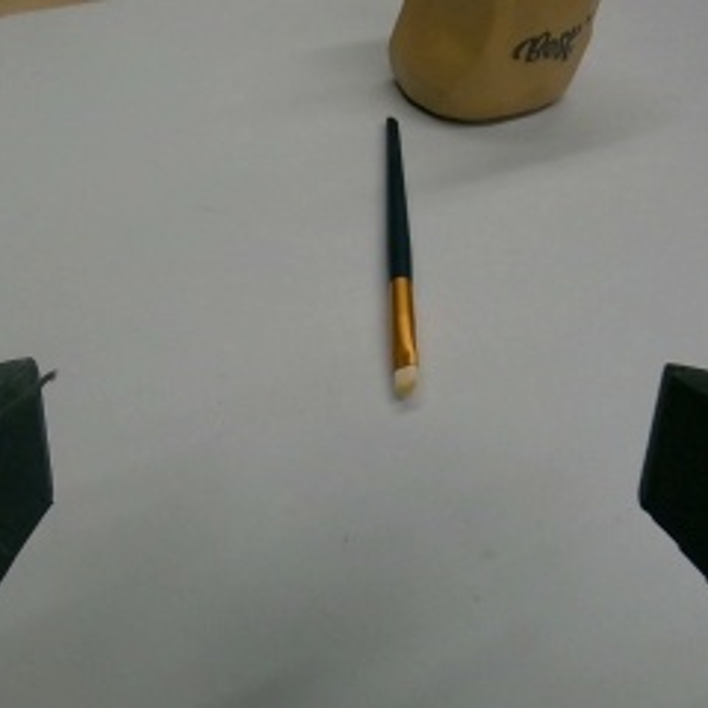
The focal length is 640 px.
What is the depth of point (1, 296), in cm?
19.9
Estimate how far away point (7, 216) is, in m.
0.226
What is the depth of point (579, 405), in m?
0.176
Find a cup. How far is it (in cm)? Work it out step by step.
Location: (485, 54)
Edges: (390, 60), (579, 60)
Size in pixels = 579 - 390 = 189 px
Physical size ≈ 7.9 cm
Depth = focal length × physical size / size in pixels = 640 × 7.9 / 189 = 26.8 cm
